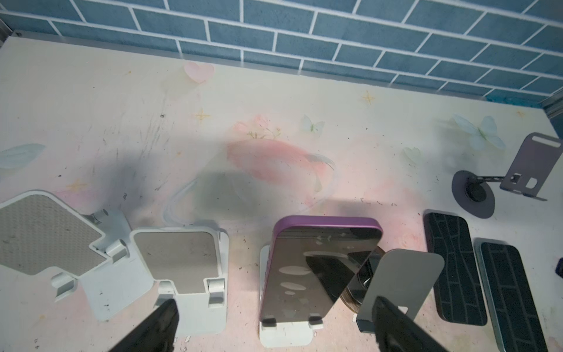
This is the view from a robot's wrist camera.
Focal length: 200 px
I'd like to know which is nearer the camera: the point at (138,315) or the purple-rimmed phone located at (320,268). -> purple-rimmed phone located at (320,268)
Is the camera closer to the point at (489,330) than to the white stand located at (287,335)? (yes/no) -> no
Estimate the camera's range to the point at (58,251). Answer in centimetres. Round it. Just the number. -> 18
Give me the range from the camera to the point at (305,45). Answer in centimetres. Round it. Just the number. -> 37
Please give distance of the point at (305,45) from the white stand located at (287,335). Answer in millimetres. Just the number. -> 441
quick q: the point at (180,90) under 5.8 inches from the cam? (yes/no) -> no
